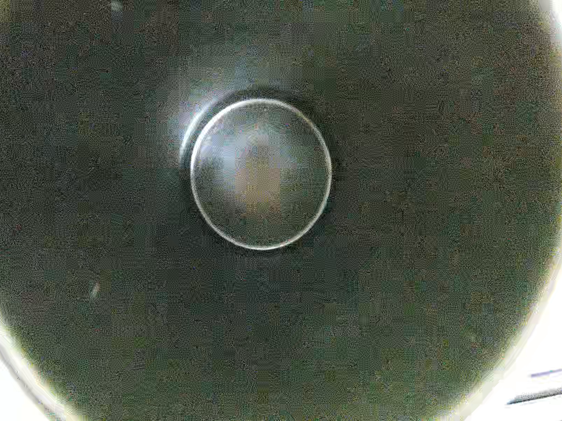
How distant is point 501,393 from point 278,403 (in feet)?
0.151

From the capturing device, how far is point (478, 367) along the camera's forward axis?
0.174 ft

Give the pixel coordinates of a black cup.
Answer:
(260, 174)

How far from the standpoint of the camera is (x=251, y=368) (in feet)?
0.223

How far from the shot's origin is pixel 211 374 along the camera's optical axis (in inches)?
2.47

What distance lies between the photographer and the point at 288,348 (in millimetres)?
74

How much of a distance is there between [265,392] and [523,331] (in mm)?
58

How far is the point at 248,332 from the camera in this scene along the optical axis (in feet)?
0.259

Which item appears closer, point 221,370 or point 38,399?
point 38,399

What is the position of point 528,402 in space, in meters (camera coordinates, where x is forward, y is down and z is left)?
(0.179, 0.127, -0.174)

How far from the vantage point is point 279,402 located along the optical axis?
60 millimetres

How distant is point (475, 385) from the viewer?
0.051 metres

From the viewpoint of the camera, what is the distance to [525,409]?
17.9 cm

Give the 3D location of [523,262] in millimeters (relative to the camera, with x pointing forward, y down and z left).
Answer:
(55, 11, -52)

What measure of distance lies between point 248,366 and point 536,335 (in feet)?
0.223

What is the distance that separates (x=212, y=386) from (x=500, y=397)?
2.43 inches
